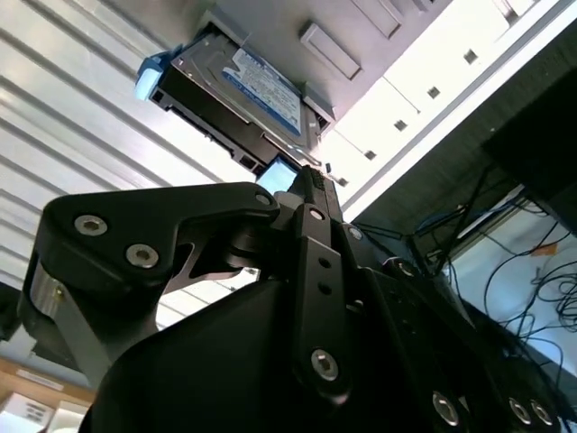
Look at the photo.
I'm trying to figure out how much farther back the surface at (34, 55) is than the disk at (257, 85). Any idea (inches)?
3.0 inches

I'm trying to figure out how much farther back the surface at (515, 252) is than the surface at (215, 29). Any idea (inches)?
40.9 inches

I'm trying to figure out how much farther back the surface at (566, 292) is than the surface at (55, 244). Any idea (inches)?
53.0 inches

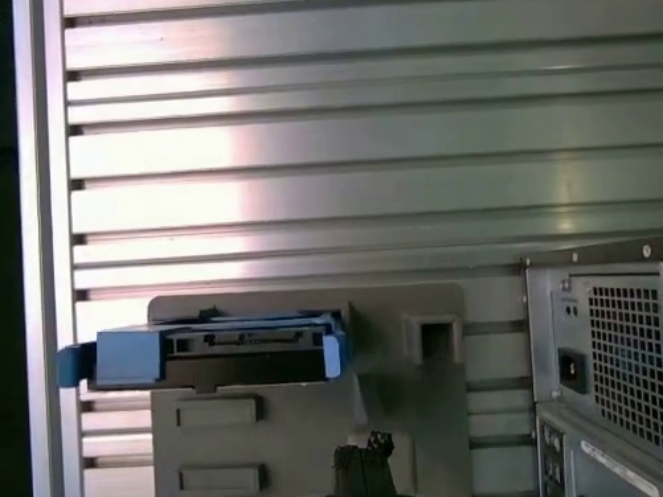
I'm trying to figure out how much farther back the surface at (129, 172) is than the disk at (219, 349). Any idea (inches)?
6.3 inches

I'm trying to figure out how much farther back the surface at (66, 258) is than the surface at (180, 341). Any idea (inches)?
6.2 inches

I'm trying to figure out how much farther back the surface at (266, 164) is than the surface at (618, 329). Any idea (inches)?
4.2 inches

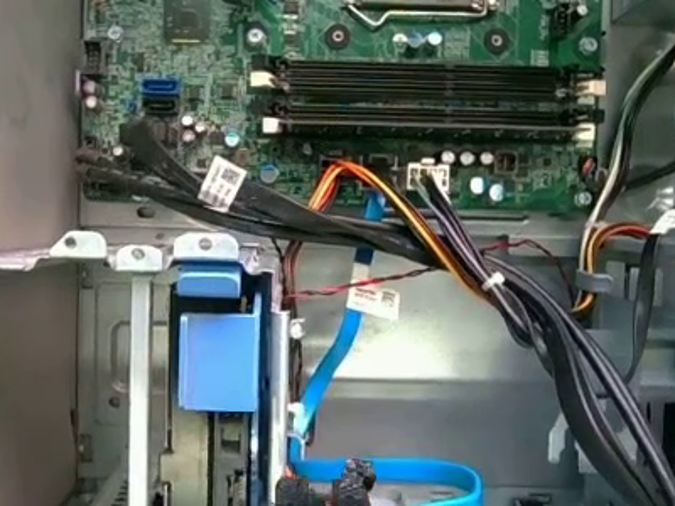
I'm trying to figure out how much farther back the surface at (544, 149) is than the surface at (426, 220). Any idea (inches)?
2.2 inches

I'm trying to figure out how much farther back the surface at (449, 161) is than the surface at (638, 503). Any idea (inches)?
3.5 inches

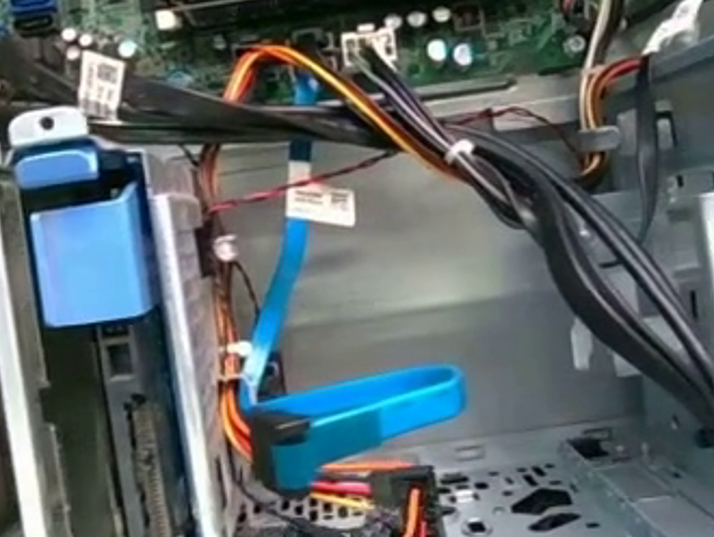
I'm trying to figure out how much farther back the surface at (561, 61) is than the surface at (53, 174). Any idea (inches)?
5.9 inches

